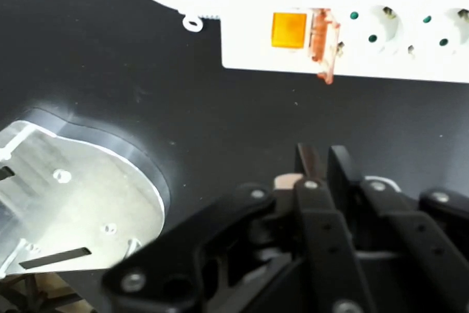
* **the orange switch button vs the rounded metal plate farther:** The rounded metal plate.
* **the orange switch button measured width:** 0.020 metres.
